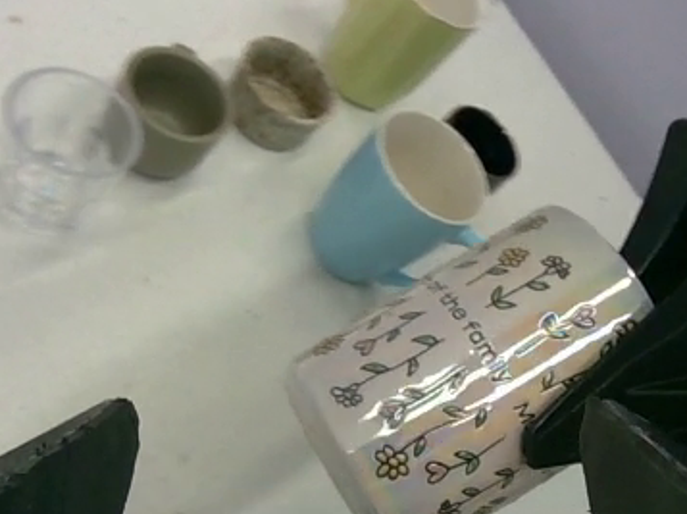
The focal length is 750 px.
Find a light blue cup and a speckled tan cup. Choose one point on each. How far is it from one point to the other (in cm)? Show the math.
Light blue cup: at (391, 203), depth ≈ 43.7 cm
Speckled tan cup: at (279, 87), depth ≈ 54.3 cm
Offset across the image ≈ 13.0 cm
Depth offset = 54.3 − 43.7 = 10.6 cm
Total distance = √(offset across the image² + depth offset²) = √(13.0² + 10.6²) = 16.8 cm
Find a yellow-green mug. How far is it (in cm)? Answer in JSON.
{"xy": [416, 6], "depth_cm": 51.2}
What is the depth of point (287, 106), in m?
0.545
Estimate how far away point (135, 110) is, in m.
0.414
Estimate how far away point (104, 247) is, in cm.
42.4
